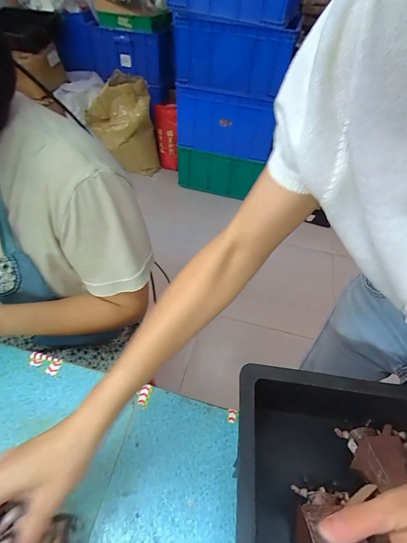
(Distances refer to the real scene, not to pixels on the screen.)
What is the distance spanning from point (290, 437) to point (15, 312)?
42.1cm

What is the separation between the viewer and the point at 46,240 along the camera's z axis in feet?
1.341

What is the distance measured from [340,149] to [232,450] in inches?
14.23

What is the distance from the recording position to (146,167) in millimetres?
1921

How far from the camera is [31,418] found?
0.391 m

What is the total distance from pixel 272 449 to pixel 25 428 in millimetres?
316

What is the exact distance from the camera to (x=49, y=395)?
41.2 centimetres

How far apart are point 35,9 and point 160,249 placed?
1414 millimetres

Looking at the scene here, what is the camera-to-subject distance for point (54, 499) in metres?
0.241

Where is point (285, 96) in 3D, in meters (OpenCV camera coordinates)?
(0.062, -0.133, 0.226)

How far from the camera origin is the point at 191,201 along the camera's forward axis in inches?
72.65

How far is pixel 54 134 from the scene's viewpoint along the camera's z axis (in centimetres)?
35.8

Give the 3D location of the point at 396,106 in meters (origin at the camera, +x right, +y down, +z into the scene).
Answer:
(0.121, -0.104, 0.188)

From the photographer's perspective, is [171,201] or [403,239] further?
[171,201]

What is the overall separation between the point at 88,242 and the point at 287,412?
358mm

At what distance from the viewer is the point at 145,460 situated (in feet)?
1.215

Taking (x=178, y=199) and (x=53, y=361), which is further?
(x=178, y=199)

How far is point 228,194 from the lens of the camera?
6.558 feet

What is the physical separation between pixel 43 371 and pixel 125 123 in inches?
60.85

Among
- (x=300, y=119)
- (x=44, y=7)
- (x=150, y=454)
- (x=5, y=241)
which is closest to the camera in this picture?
(x=300, y=119)

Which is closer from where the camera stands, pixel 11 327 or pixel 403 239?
pixel 403 239

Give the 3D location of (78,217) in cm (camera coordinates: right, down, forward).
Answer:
(-15.9, -6.9, 38.2)

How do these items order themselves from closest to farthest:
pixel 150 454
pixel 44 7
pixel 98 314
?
pixel 150 454
pixel 98 314
pixel 44 7
